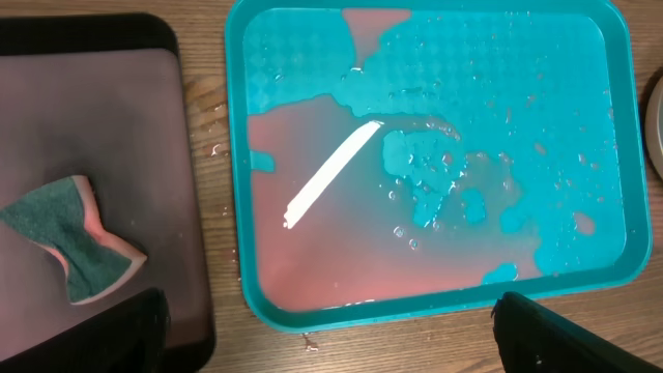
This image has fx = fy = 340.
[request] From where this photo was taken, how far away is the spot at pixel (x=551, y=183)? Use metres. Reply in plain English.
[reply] The range from the camera to the spot at pixel (x=551, y=183) is 0.344 metres.
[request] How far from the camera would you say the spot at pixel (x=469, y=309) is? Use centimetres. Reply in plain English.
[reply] Seen from the camera, the spot at pixel (x=469, y=309) lies at a depth of 32.6 centimetres.
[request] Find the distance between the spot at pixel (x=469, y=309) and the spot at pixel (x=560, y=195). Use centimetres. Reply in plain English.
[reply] The spot at pixel (x=560, y=195) lies at a distance from the spot at pixel (x=469, y=309) of about 15.2 centimetres.
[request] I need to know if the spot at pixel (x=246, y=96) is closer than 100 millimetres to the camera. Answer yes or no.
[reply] no
